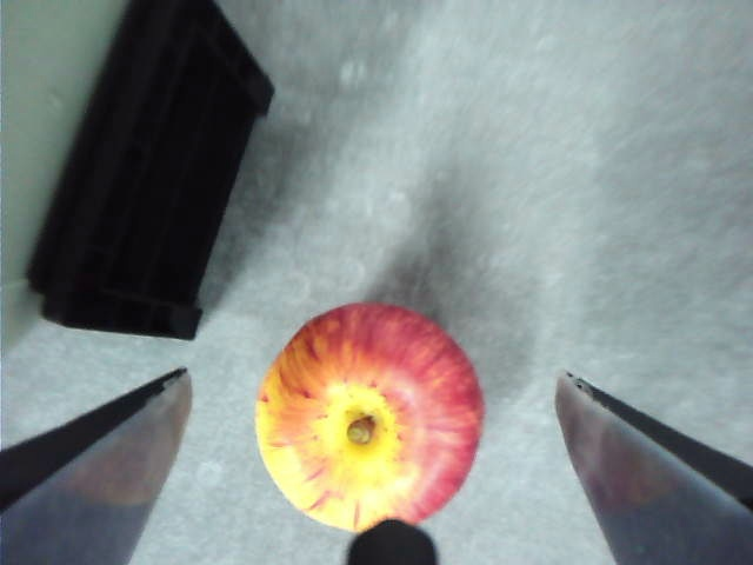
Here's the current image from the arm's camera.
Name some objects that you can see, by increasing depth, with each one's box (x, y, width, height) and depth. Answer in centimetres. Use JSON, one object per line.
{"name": "red yellow apple", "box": [255, 303, 229, 228], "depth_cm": 15.3}
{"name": "black plastic tray", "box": [28, 0, 245, 339], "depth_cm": 17.6}

